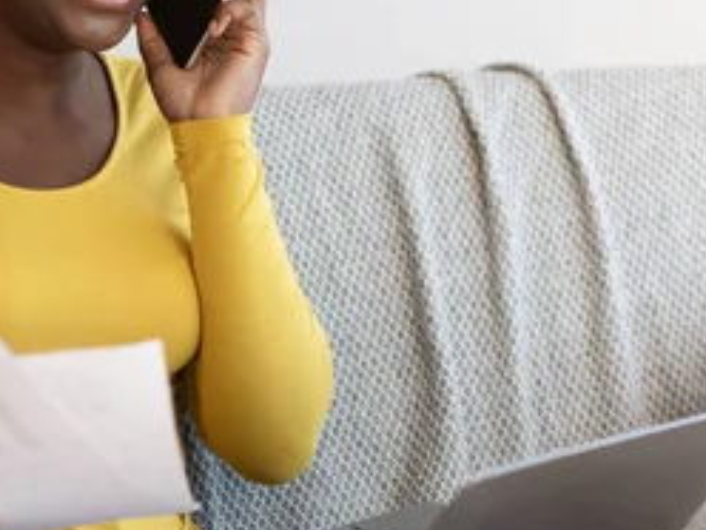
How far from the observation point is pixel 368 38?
152 inches

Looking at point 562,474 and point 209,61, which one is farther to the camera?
point 209,61

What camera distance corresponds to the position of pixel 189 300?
1.86 meters

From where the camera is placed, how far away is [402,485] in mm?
2050

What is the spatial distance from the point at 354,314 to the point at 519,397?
156 mm

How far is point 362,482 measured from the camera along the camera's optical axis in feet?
6.72

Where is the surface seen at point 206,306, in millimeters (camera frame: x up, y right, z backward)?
(-31, -111, -1855)

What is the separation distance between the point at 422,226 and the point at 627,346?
8.0 inches

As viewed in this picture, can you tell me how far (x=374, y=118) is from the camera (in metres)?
2.15

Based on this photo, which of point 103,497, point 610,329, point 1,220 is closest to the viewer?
point 103,497

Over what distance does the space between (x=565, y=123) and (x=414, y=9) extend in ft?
5.59

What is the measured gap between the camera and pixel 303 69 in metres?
3.85

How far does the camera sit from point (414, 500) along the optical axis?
2.04m

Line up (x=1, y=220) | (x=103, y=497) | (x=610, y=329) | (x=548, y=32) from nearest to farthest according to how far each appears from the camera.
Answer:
(x=103, y=497) < (x=1, y=220) < (x=610, y=329) < (x=548, y=32)

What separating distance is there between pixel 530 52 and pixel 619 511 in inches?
90.6

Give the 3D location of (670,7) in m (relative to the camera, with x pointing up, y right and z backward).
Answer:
(0.41, 0.50, -3.86)

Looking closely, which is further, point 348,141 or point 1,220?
point 348,141

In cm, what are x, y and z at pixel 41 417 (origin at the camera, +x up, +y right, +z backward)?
(-9, -17, -136)

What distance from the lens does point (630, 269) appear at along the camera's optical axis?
2135 mm

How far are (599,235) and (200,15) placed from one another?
43cm

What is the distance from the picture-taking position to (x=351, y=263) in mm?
2082

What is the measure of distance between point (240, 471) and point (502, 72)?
0.51 m
